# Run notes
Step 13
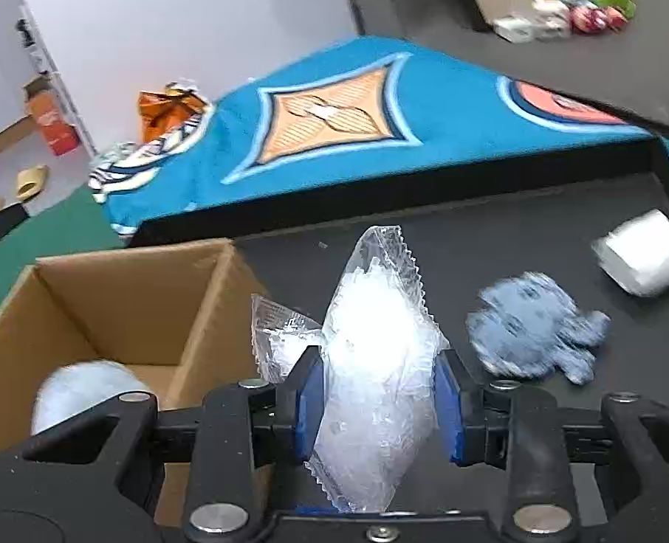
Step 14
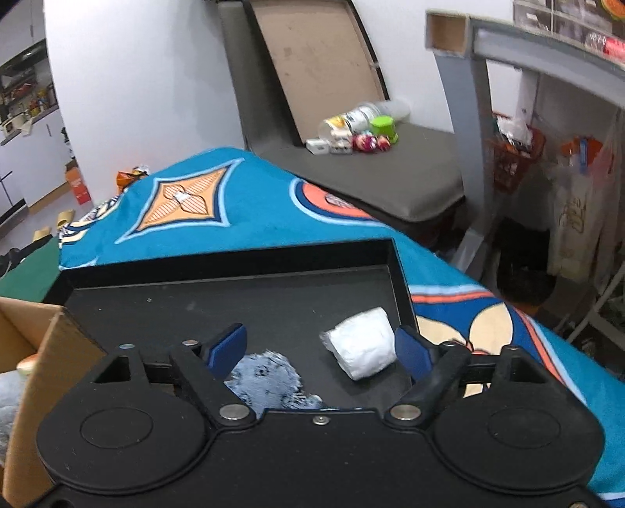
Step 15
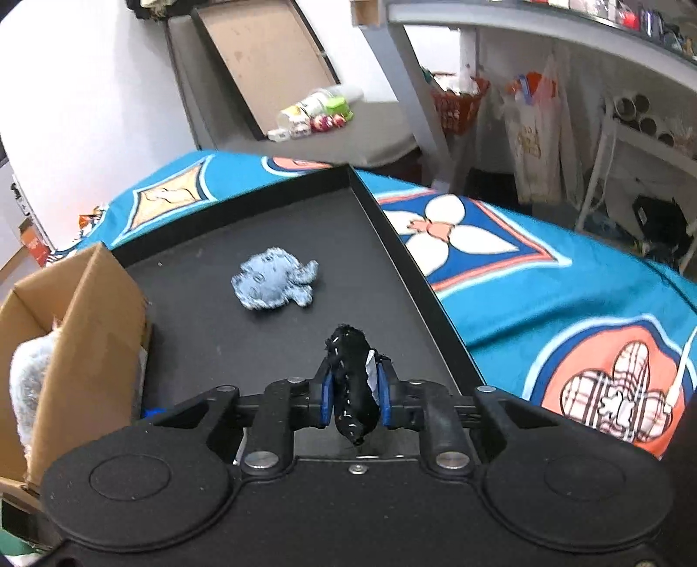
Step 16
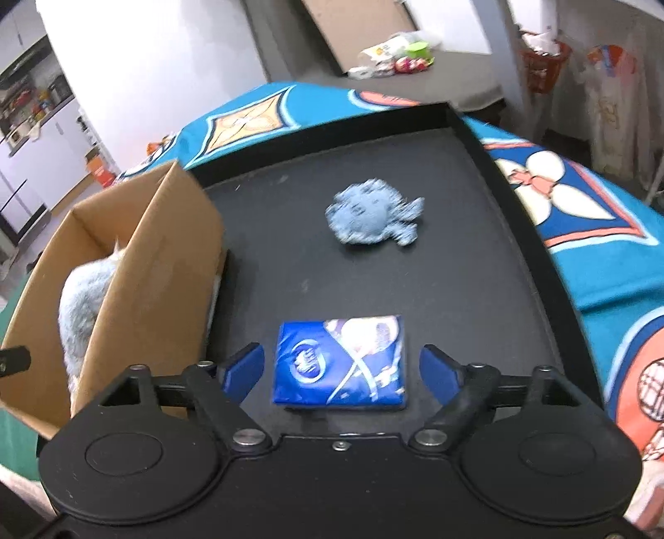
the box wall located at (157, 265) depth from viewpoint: 15.7 cm
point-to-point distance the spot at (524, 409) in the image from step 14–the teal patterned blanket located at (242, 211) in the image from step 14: 36.6 cm
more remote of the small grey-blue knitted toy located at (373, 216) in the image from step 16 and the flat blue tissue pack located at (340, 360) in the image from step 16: the small grey-blue knitted toy
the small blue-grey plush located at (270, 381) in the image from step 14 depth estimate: 18.0 cm
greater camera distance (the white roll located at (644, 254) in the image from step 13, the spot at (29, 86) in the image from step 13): the spot at (29, 86) in the image from step 13
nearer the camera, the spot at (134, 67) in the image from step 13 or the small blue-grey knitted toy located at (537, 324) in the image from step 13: the small blue-grey knitted toy located at (537, 324) in the image from step 13
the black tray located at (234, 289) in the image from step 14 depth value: 26.3 cm
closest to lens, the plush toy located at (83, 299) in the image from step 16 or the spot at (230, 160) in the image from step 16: the plush toy located at (83, 299) in the image from step 16
